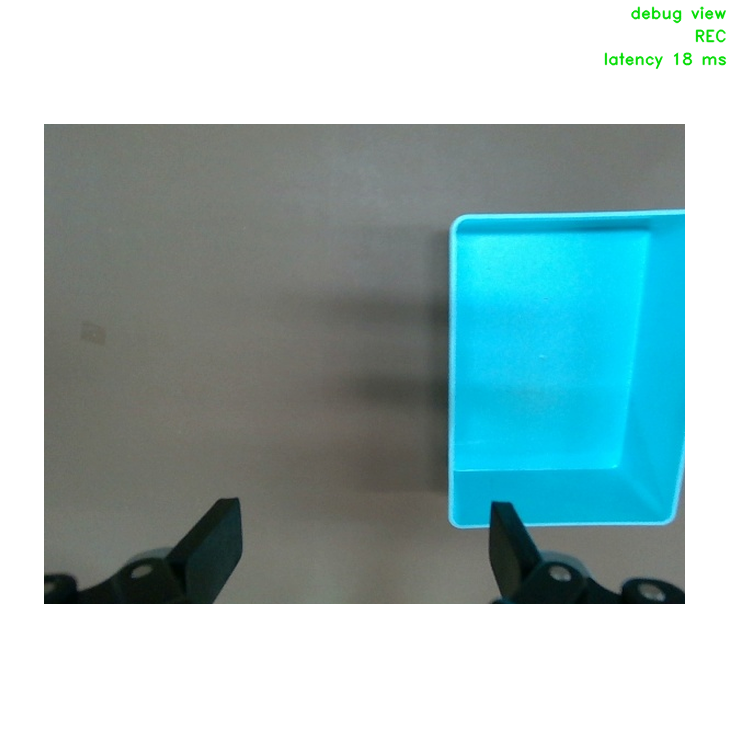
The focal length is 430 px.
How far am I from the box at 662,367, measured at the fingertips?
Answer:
0.427 metres
